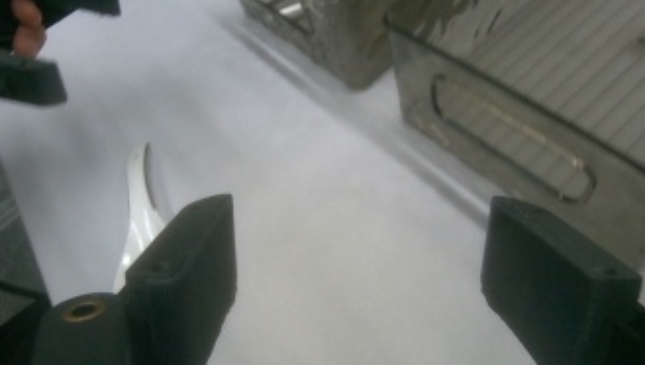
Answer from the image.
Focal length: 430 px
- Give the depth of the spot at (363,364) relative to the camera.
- 20.4 cm
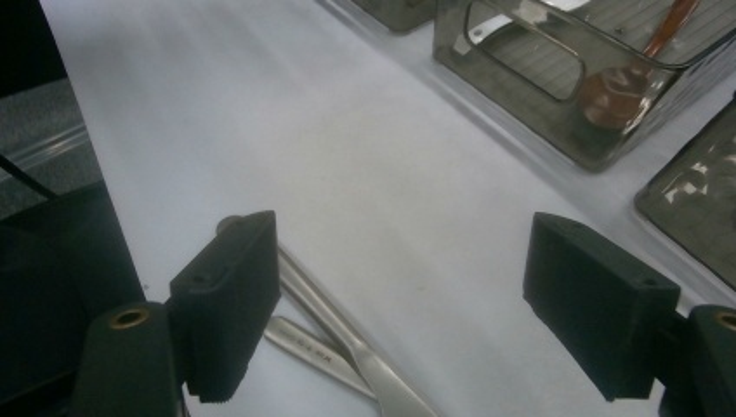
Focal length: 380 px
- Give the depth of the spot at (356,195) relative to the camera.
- 22.7 cm
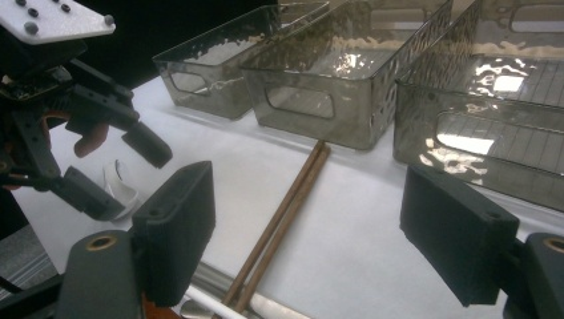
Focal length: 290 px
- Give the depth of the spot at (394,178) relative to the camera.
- 24.9 cm
